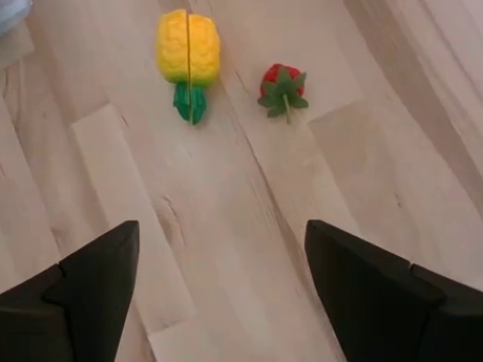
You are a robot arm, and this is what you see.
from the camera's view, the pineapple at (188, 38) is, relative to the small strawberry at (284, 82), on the left.
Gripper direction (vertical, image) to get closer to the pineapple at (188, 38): up.
